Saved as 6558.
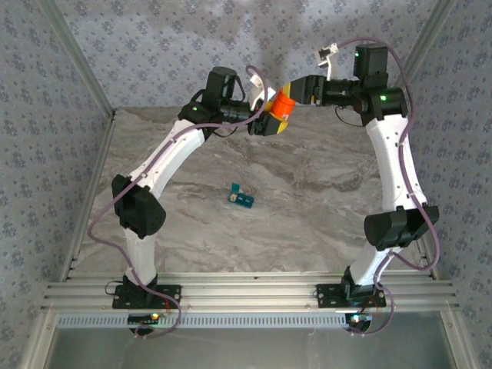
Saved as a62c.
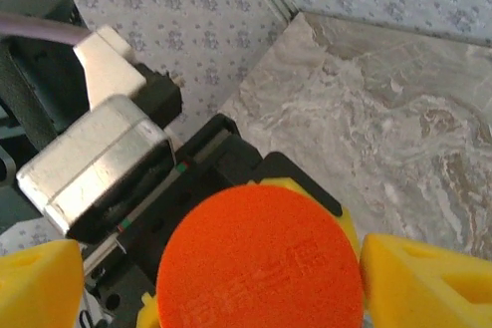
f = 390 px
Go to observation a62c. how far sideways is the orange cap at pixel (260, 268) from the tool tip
right: 0.9 cm

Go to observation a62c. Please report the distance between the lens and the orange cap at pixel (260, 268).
around 9.0 cm

